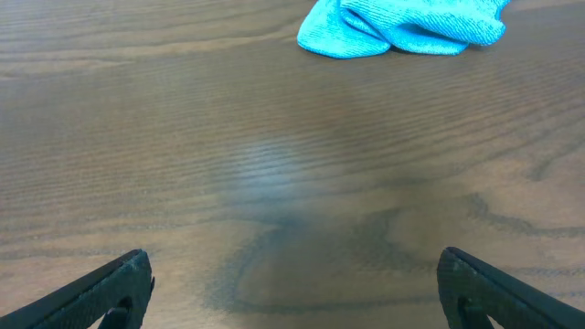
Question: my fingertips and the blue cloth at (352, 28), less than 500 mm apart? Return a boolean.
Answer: true

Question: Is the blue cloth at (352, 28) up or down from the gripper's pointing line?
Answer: up

